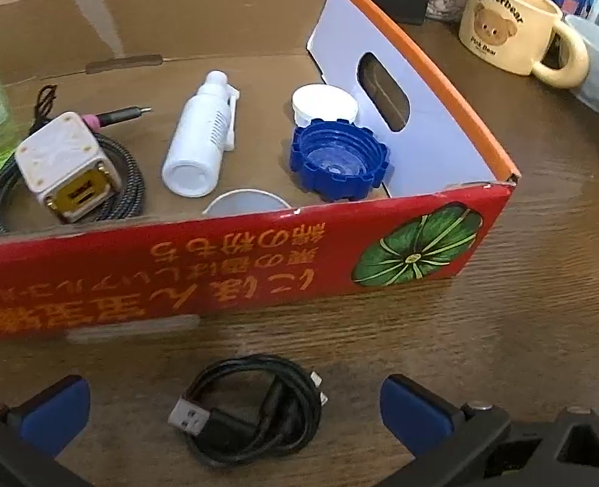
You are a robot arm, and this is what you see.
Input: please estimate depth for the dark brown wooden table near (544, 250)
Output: Around 25.7 centimeters.
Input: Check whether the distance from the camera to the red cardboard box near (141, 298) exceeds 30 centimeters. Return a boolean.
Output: False
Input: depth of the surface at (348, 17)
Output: Somewhere near 28.9 centimeters.
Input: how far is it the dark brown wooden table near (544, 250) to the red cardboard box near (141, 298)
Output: Looks like 23.3 centimeters.
